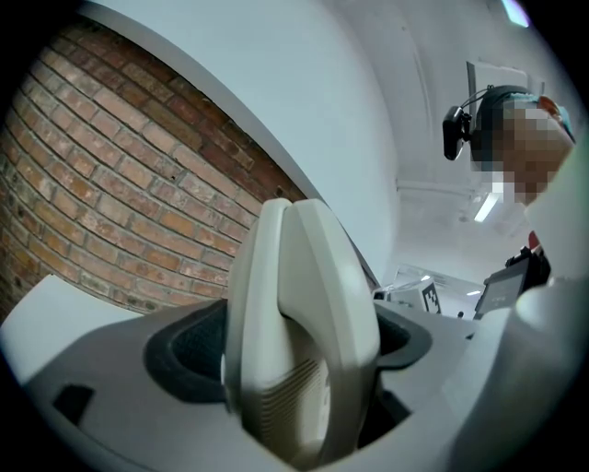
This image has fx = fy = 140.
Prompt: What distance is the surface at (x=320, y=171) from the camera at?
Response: Roughly 50.3 centimetres.

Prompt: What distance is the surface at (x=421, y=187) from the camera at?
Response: Roughly 149.2 centimetres.

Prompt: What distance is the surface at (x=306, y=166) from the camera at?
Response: Roughly 44.4 centimetres.

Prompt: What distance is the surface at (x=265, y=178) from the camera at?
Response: Roughly 50.2 centimetres.

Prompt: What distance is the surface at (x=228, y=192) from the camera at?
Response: Roughly 42.1 centimetres.

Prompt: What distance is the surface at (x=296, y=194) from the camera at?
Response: Roughly 62.6 centimetres.

